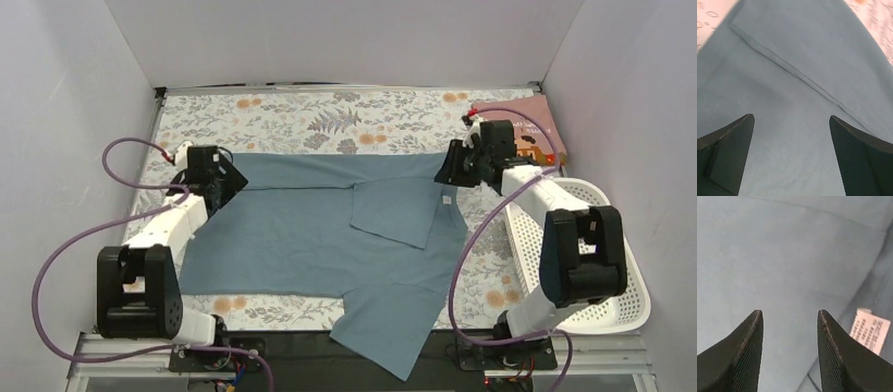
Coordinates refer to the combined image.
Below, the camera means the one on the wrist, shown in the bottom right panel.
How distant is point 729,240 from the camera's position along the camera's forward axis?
24.3cm

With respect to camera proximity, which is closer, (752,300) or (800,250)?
(800,250)

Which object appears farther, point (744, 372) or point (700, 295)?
point (700, 295)

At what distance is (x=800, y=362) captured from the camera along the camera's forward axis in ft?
0.79

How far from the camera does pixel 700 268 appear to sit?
0.26 meters

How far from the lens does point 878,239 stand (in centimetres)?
20.2

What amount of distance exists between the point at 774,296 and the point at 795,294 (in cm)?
1.6

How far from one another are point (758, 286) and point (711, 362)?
156 mm

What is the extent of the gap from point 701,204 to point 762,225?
5.4 cm

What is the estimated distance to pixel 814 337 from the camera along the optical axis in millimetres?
232

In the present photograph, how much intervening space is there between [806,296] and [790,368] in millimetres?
56

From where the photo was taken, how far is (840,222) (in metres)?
0.21

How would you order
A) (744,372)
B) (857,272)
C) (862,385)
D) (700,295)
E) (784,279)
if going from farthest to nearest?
(700,295)
(784,279)
(857,272)
(744,372)
(862,385)

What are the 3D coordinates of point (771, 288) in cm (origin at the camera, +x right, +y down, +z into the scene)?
(-1.7, -0.4, 23.8)

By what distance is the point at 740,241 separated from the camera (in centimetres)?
24.0

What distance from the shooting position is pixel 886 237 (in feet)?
0.66

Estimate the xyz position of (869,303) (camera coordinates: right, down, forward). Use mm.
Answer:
(47, 6, 213)

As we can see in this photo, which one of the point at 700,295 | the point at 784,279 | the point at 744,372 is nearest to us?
the point at 744,372

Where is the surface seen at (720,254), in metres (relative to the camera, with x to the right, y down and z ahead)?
(-0.057, -0.030, 0.249)

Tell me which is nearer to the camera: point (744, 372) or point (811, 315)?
point (744, 372)

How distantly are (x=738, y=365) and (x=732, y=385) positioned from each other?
11 millimetres

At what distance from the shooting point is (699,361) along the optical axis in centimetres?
9.0
